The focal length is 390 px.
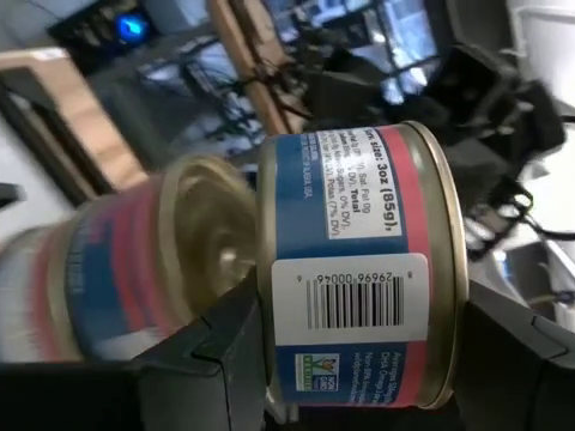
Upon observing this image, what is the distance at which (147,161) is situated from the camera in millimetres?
1860

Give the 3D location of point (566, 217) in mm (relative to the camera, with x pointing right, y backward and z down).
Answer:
(2606, -3417, 16)

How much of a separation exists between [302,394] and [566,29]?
4.239 m

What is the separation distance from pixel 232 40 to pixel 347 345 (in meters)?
1.625

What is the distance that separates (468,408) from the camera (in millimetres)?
77

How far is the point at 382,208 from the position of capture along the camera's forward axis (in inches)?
3.31

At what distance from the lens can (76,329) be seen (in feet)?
0.379

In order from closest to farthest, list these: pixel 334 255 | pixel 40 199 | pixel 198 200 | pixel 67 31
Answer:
1. pixel 334 255
2. pixel 198 200
3. pixel 40 199
4. pixel 67 31

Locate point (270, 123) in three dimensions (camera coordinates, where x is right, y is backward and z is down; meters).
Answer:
(-0.075, -1.778, -0.416)

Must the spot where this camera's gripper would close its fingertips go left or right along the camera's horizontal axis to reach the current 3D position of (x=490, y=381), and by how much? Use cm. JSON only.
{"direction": "right", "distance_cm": 1.9}

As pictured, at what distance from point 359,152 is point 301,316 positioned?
41 millimetres

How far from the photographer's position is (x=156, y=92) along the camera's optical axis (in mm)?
2071

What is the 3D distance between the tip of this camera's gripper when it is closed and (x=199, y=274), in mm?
45

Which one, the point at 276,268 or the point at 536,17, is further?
the point at 536,17

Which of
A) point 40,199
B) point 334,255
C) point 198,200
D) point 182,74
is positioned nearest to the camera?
point 334,255

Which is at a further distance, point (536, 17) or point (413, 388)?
point (536, 17)

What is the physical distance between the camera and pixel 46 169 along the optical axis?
0.515 metres

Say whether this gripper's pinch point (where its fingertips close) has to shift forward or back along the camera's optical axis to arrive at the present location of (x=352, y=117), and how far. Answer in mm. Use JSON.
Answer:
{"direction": "forward", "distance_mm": 161}

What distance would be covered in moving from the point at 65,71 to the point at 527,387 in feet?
2.336

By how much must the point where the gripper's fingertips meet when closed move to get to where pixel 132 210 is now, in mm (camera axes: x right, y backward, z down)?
(-66, -14, -22)

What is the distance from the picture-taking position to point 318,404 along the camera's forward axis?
9.4cm

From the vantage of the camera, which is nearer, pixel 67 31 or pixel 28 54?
pixel 28 54

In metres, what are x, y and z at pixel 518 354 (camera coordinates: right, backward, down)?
(0.038, -0.060, 0.023)

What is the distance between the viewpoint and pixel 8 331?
12.2cm

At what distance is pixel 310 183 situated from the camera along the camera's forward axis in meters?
0.089

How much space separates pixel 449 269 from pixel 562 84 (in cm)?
431.8

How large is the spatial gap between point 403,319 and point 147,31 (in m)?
1.895
